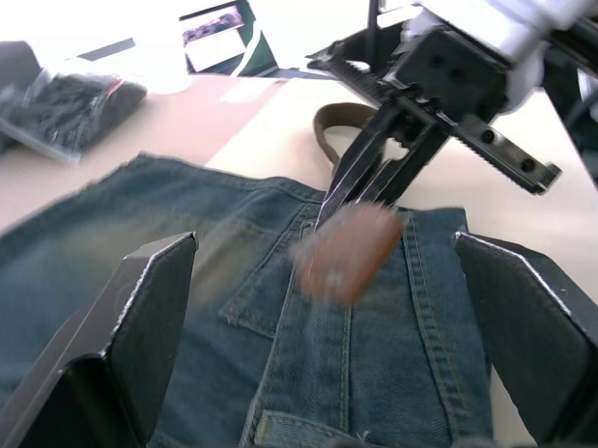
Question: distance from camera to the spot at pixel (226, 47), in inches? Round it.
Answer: 42 inches

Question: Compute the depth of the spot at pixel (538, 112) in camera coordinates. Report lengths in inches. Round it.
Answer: 19 inches

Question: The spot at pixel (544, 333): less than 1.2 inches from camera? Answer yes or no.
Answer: no

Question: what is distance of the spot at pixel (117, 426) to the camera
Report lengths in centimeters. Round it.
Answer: 6 centimeters

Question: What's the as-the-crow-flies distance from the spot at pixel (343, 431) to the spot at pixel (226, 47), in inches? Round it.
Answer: 44 inches

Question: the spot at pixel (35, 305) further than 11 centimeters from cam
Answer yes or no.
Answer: yes

